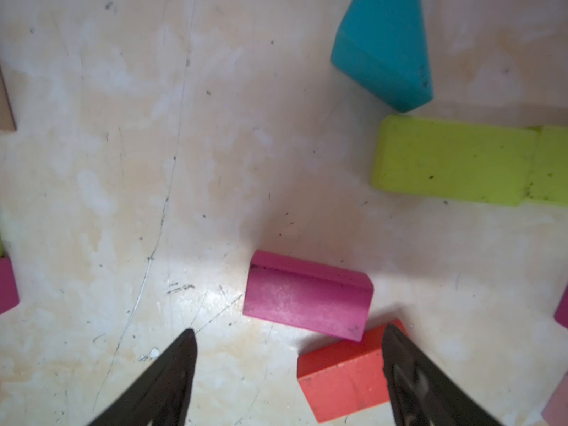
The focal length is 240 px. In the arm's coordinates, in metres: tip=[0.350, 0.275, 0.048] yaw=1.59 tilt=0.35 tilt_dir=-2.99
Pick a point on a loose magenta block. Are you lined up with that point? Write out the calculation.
Loose magenta block: pixel (306, 295)
Where the gripper would land: (289, 315)
Offset right in the picture ≈ 0.008 m
Offset up in the picture ≈ 0.011 m
Picture right, in the arm's axes = (cos(yaw), sin(yaw)) = (cos(1.59), sin(1.59)) = (-0.019, 1.000)
Picture up, in the arm's axes = (-sin(yaw), cos(yaw)) = (-1.000, -0.019)
Move = offset right · picture right + offset up · picture up = 0.008 · (-0.019, 1.000) + 0.011 · (-1.000, -0.019) = (-0.011, 0.008) m
Goal = tip + move = (0.350, 0.275) + (-0.011, 0.008) = (0.339, 0.283) m
Distance to move = √((-0.011)² + 0.008²) = 0.014 m
Lined up (within 0.02 m)? 0.014 < 0.02, so yes
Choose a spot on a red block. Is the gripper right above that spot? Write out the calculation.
Red block: pixel (342, 380)
Where the gripper would land: (289, 315)
Offset right in the picture ≈ 0.026 m
Offset up in the picture ≈ -0.034 m
Picture right, in the arm's axes = (cos(yaw), sin(yaw)) = (cos(1.59), sin(1.59)) = (-0.019, 1.000)
Picture up, in the arm's axes = (-sin(yaw), cos(yaw)) = (-1.000, -0.019)
Move = offset right · picture right + offset up · picture up = 0.026 · (-0.019, 1.000) + (-0.034) · (-1.000, -0.019) = (0.034, 0.027) m
Goal = tip + move = (0.350, 0.275) + (0.034, 0.027) = (0.384, 0.302) m
Distance to move = √(0.034² + 0.027²) = 0.043 m
Lined up (within 0.02 m)? 0.043 ≥ 0.02, so no
